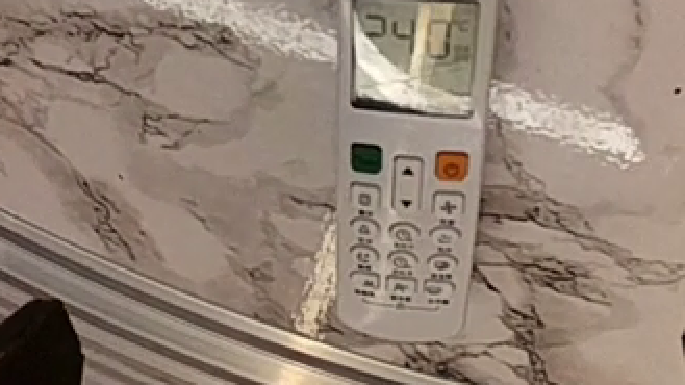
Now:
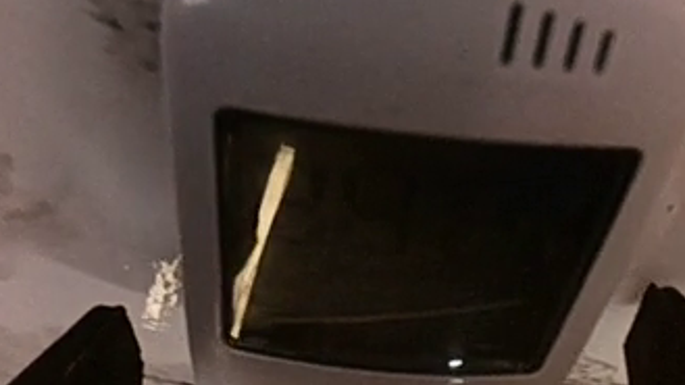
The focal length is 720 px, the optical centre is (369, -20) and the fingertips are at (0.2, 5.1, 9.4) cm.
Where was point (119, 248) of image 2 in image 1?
[303, 103]
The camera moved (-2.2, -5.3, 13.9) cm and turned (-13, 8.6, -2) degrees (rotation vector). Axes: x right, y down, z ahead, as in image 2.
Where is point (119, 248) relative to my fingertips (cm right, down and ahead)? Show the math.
In image 1: (303, 103)
Lens distortion: large, but it has little effect on this depth
With the camera's turn undone = (303, 103) rotated by (13, -8.6, 2) degrees = (191, -65)
Disparity in y = -65 - 248 = -313 px
Pixels from centre = -65 - (-20) = -45 px
Depth = (focal length * move down - pixels from centre * move ahead) / disparity = (720 * (-5.3) - (-45) * 13.9) / (-313) = (-3816 - (-625.5)) / (-313) = -3190.5 / (-313) = 10.2 cm
Right of the camera ≈ -3.9 cm
Down from the camera ≈ 4.2 cm
Offset = (right, down, depth) - fingertips = (-3.9, 4.2, 10.2) - (0.2, 5.1, 9.4) = (-4.1, -0.9, 0.8) cm
Would closing now pinch that exact spot? maybe
